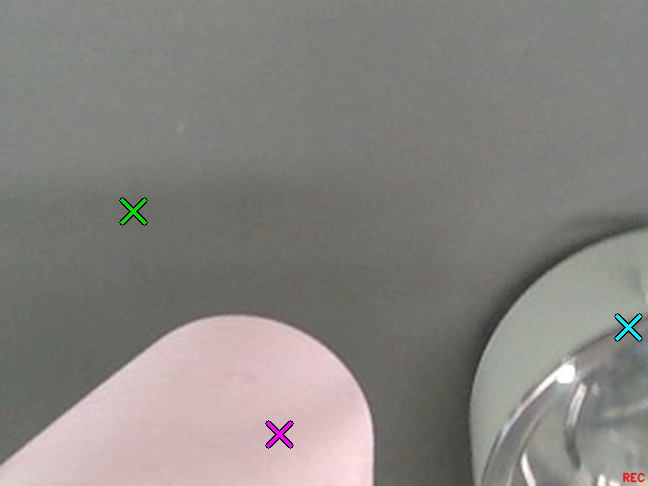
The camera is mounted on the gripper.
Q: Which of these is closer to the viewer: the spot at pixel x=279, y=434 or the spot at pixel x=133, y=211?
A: The closer one is the spot at pixel x=279, y=434.
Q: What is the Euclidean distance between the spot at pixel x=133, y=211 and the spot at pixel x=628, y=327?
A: They're about 30.9 centimeters apart.
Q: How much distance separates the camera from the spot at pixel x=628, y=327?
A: Roughly 39.7 centimeters from the viewpoint.
